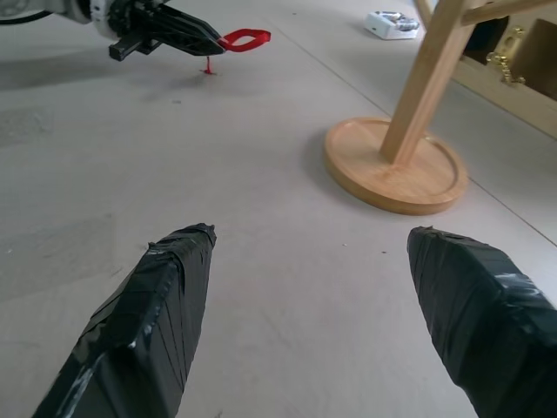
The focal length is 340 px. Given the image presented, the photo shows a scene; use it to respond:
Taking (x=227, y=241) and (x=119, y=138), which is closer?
(x=227, y=241)

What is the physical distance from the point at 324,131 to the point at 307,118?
0.98 inches

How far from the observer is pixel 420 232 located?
98 millimetres

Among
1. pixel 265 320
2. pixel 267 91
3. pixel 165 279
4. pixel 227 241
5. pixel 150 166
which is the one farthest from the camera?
pixel 267 91

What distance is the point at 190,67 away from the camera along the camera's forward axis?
0.401 m

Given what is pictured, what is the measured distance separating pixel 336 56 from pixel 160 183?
0.357 m

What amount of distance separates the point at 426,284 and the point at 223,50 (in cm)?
34.5

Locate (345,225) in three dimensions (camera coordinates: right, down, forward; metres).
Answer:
(0.052, 0.012, 0.254)

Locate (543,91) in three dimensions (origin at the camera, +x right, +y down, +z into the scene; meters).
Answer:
(0.331, -0.144, 0.419)

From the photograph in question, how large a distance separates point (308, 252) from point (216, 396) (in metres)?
0.104

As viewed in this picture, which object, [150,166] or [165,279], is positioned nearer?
[165,279]

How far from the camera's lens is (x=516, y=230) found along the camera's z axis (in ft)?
0.901

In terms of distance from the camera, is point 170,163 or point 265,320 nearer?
point 265,320

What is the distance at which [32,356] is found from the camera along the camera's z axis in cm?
16.1

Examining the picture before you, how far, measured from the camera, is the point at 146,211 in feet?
0.776

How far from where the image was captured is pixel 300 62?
0.459 metres

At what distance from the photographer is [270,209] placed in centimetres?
25.5

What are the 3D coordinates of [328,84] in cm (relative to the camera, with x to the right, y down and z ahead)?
(6.7, -15.4, 42.3)

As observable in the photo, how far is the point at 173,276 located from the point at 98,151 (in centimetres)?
24.4

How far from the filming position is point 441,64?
0.741 feet

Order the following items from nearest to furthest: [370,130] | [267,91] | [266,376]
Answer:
1. [266,376]
2. [370,130]
3. [267,91]

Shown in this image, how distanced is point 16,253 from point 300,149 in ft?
0.738

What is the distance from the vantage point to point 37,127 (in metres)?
0.284
